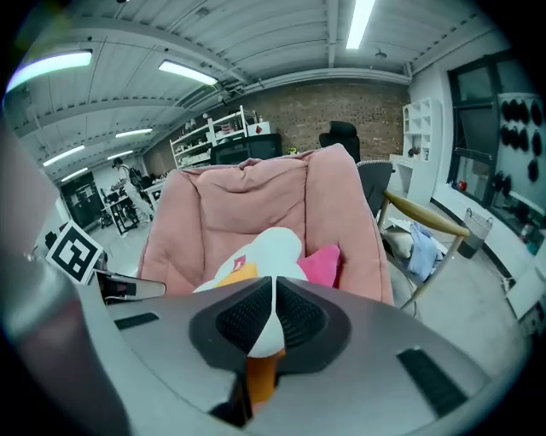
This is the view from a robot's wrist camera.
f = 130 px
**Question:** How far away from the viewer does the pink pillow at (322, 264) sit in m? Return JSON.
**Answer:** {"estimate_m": 0.231}

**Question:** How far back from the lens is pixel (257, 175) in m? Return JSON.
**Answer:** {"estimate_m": 0.363}

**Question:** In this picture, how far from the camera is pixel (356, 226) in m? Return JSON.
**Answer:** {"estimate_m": 0.240}

